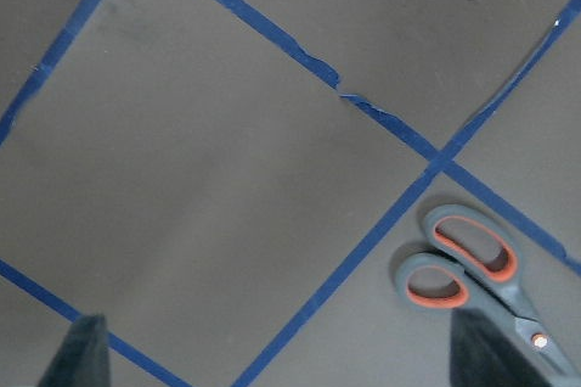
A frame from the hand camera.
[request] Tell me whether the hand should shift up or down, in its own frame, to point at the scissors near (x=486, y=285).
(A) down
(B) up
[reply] A
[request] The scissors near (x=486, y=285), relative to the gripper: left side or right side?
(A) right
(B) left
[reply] A
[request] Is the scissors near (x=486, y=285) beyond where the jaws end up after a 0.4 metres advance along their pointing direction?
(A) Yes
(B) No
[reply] B
